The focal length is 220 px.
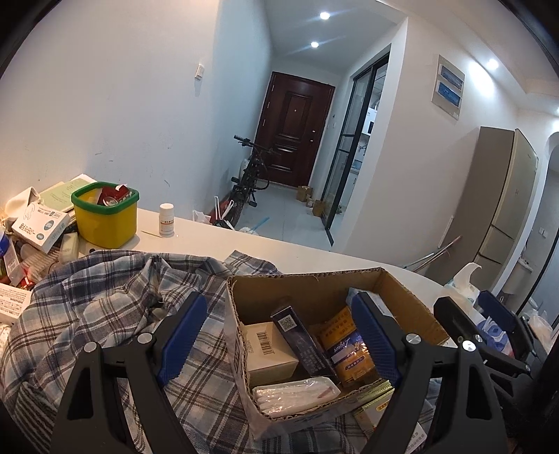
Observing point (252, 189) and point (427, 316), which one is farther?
point (252, 189)

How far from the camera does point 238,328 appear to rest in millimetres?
144

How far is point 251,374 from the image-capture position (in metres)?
0.15

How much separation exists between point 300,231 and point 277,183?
6.254 feet

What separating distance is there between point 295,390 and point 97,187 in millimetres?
483

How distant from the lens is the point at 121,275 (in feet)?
0.78

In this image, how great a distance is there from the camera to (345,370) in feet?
0.62

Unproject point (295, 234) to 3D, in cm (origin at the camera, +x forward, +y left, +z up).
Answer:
(234.2, -17.4, 1.1)

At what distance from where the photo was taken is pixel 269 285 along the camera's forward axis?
204mm

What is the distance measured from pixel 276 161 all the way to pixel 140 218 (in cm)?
376.9

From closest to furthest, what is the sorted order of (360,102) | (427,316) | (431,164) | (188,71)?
(427,316), (188,71), (431,164), (360,102)

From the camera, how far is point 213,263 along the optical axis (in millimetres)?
301

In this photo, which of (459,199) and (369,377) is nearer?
(369,377)

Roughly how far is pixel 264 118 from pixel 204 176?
100.62 inches

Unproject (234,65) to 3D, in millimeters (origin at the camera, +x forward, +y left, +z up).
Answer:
(1376, 377, 1457)

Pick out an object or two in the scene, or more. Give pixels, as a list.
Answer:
- plaid cloth [104, 297]

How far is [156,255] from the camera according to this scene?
25.5 cm

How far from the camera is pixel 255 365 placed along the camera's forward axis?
15.8 centimetres
